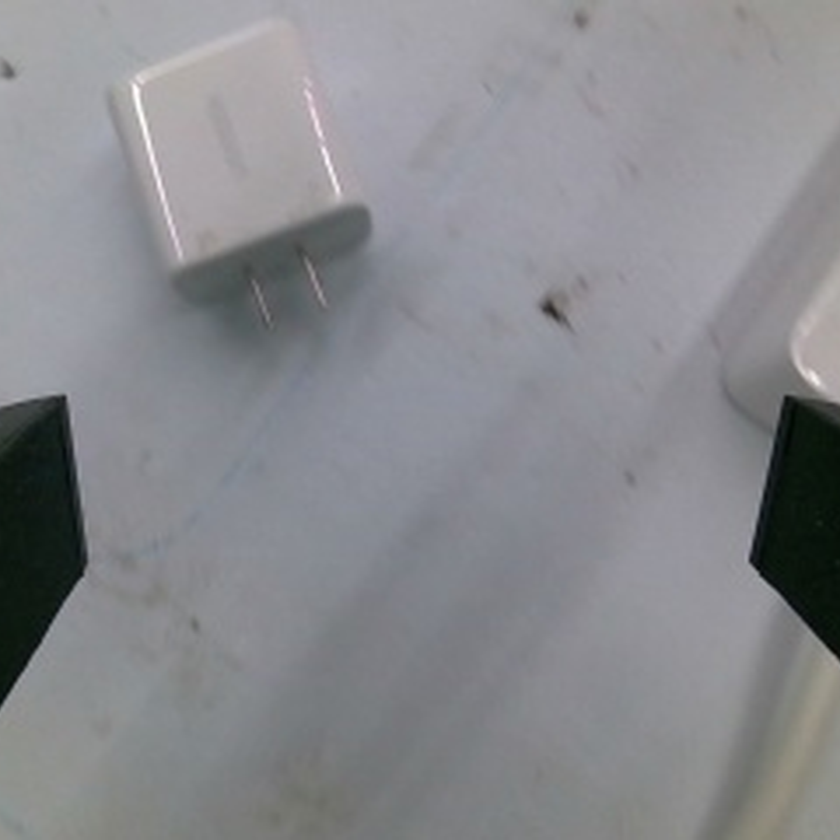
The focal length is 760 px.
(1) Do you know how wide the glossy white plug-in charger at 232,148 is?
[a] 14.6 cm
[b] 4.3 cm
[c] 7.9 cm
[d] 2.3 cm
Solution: [b] 4.3 cm
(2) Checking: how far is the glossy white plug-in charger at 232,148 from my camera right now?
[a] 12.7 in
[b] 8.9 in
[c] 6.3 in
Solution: [c] 6.3 in
